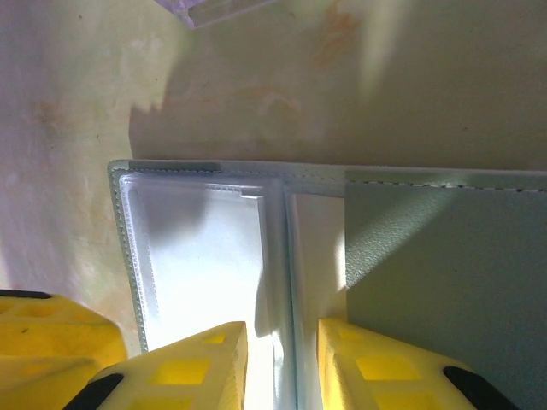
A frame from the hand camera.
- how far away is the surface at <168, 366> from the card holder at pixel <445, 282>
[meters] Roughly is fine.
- 0.06 meters
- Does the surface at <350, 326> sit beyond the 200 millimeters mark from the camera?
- nope
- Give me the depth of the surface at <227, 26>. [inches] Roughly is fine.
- 4 inches
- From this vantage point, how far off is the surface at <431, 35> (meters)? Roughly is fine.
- 0.06 meters
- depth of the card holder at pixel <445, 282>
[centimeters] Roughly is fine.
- 7 centimeters
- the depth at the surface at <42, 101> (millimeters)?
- 172 millimeters
